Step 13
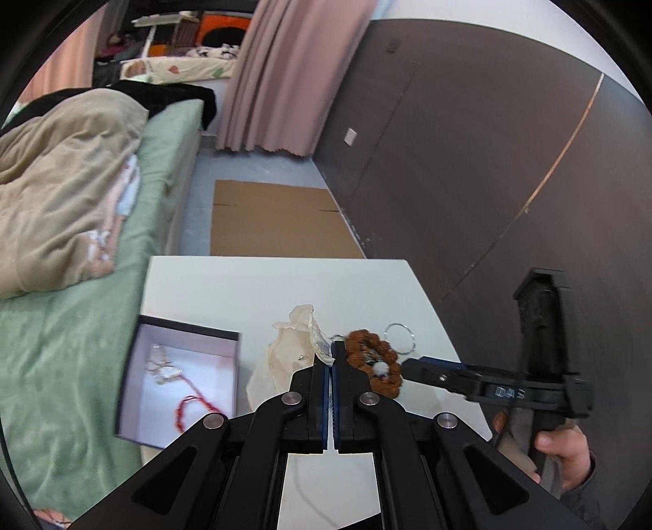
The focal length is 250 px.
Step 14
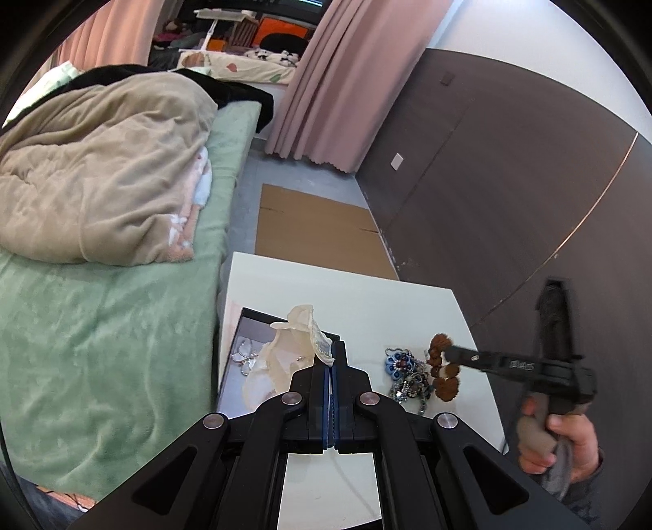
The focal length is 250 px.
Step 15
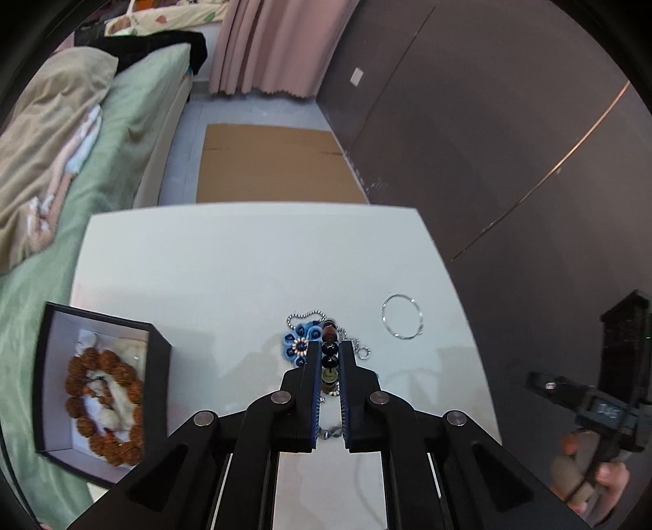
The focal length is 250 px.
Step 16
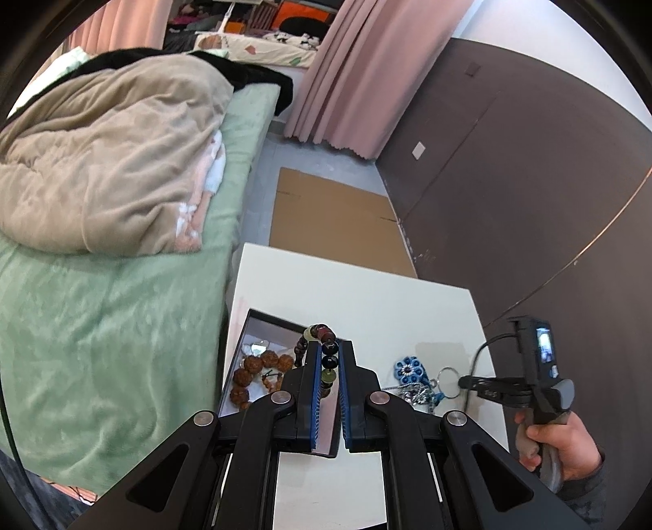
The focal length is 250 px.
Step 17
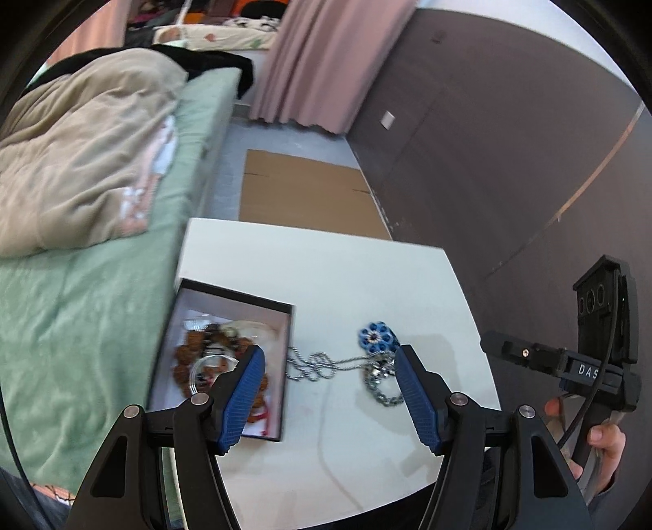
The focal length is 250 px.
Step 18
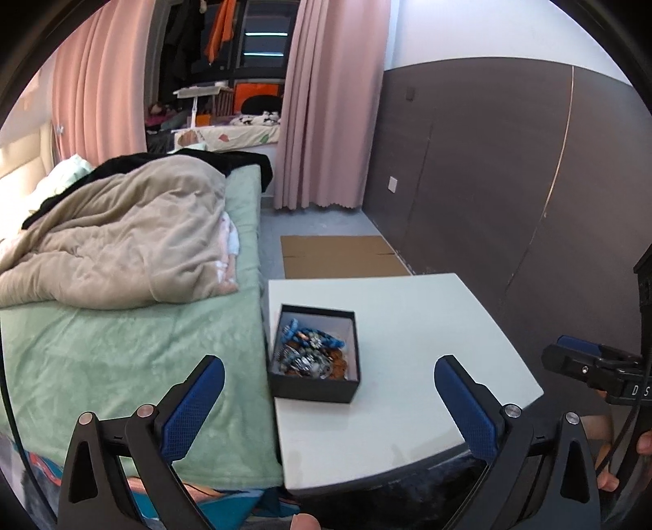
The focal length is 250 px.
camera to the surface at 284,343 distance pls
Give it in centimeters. approx. 32.9 cm
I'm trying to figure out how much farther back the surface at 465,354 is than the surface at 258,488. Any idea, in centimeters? approx. 17.5 cm
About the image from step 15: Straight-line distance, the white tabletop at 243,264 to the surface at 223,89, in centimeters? approx. 147.4 cm
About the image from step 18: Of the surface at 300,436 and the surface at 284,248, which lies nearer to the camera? the surface at 300,436
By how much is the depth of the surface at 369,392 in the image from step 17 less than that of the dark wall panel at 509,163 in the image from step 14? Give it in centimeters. 39.2 cm
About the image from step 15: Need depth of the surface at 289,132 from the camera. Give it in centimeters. approx. 110.4 cm
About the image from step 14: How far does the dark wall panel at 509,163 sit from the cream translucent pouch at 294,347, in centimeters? approx. 96.9 cm
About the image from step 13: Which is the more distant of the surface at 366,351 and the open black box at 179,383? the surface at 366,351
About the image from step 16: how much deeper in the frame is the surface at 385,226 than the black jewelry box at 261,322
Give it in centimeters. approx. 105.1 cm
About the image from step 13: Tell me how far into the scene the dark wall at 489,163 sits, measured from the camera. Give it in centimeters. approx. 57.3 cm
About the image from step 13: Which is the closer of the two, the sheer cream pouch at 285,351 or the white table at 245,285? the sheer cream pouch
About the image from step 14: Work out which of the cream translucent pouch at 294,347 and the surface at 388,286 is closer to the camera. the cream translucent pouch at 294,347
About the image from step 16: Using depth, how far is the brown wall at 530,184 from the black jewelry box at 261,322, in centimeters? approx. 91.1 cm
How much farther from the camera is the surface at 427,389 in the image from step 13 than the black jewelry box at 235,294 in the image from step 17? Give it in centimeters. 10.2 cm
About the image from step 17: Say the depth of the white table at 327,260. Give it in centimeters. approx. 33.6 cm
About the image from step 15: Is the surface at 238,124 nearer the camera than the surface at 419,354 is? nope
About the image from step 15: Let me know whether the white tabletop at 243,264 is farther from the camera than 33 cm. nope
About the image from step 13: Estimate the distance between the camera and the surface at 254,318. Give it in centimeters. approx. 29.4 cm
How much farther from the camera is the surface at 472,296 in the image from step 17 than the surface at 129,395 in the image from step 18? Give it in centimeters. 49.0 cm
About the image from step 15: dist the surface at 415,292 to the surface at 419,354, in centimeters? approx. 7.5 cm
